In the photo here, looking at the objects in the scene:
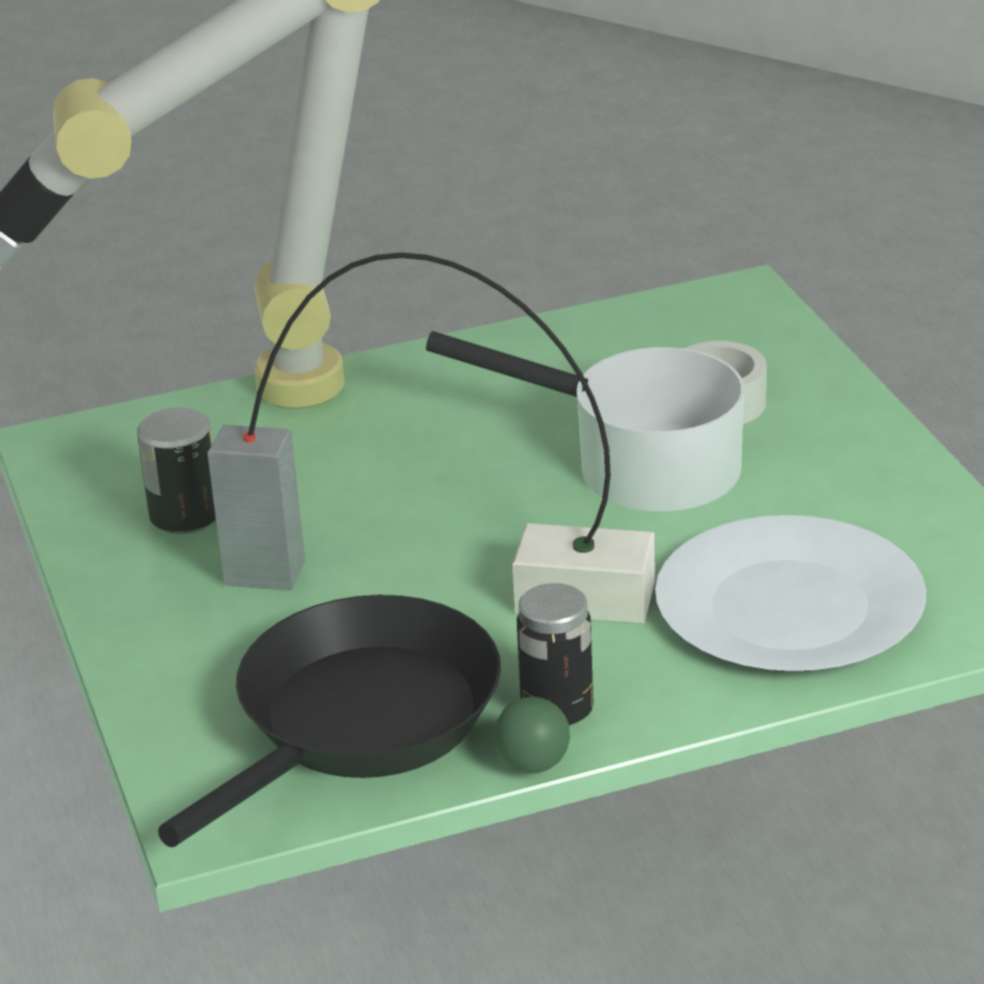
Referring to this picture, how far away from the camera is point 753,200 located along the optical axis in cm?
501.1

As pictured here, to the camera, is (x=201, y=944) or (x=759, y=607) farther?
(x=201, y=944)

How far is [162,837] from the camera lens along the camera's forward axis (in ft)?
6.933

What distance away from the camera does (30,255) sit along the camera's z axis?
4.962m

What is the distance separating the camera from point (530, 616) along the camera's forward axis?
7.376 ft

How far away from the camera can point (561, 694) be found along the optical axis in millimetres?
2280

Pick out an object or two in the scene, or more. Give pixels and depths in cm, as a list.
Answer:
- pot (645,404): 271.3 cm
- jar (556,648): 225.2 cm

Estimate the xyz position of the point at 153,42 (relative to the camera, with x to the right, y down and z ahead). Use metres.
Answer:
(-0.768, -1.017, 5.813)

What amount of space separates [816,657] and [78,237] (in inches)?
116.24

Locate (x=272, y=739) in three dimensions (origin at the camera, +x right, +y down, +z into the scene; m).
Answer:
(-0.194, 0.218, 2.266)

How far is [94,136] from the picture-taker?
8.326ft

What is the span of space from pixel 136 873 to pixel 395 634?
1154 mm

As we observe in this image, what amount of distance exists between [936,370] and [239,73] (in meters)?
1.929

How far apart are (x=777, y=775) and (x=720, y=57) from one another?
96.50 inches

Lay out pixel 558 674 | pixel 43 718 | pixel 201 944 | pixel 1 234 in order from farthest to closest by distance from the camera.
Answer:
pixel 43 718 → pixel 201 944 → pixel 1 234 → pixel 558 674

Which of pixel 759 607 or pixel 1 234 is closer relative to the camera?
pixel 759 607

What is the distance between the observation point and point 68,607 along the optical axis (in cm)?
250.2

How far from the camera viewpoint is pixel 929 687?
2.338 m
